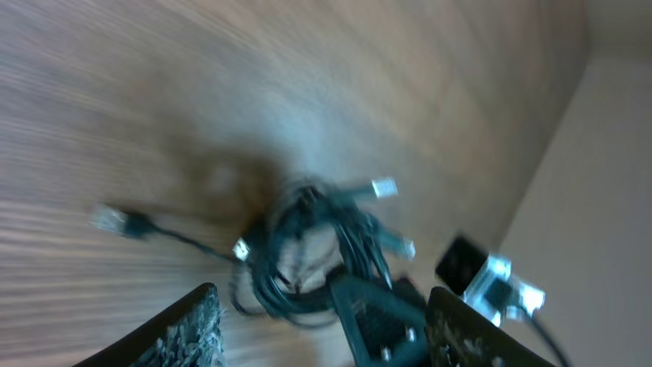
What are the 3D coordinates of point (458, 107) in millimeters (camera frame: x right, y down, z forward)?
(172, -100, 429)

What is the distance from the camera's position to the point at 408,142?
379 mm

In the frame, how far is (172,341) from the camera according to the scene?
0.067 metres

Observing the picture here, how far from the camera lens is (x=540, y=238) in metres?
0.770

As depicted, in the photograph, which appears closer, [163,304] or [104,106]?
[104,106]

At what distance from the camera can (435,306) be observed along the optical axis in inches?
3.50

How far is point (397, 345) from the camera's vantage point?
0.216m

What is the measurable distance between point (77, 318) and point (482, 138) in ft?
1.731

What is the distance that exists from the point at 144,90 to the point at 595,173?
88.8cm

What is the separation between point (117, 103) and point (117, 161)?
33 millimetres

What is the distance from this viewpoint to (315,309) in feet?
0.712

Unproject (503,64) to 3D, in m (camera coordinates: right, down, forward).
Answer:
(0.256, -0.173, 0.473)

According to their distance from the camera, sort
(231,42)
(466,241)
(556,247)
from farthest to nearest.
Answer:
(556,247) > (466,241) > (231,42)

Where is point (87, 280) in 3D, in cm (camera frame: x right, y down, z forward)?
(-14.5, 5.9, 19.9)

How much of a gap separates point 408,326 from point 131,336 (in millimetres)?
189

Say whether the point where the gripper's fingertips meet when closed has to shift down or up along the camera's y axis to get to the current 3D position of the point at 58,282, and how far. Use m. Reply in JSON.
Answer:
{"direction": "down", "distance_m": 0.023}

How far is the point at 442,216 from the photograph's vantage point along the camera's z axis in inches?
20.46

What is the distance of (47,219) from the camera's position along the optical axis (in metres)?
0.174

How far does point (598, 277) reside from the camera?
0.693 metres

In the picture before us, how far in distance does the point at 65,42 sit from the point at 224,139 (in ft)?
0.316

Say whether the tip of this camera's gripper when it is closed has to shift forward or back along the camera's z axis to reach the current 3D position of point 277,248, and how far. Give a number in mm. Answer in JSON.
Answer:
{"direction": "forward", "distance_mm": 115}

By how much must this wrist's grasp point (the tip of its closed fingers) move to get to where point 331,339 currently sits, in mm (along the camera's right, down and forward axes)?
(8, 168, 332)

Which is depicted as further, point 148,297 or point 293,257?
point 293,257

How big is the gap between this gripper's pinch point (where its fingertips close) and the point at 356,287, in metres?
0.119

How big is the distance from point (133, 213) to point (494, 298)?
9.62 inches

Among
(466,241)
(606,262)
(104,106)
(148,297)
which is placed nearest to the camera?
(104,106)

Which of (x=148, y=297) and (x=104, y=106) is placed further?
(x=148, y=297)
